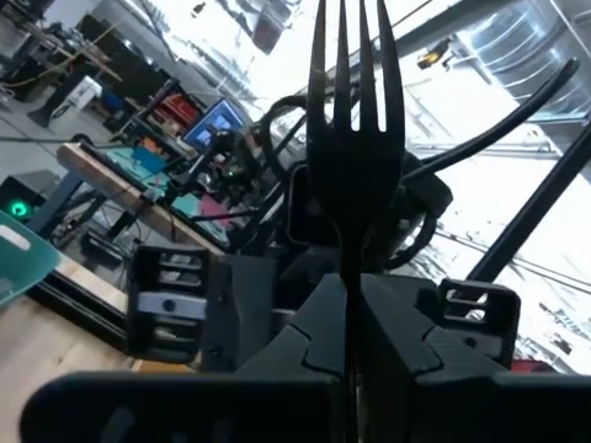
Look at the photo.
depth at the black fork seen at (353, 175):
9 centimetres
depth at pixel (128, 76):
442 centimetres
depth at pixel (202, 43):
435 centimetres
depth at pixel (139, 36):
433 centimetres
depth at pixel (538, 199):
70 centimetres
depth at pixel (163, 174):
233 centimetres
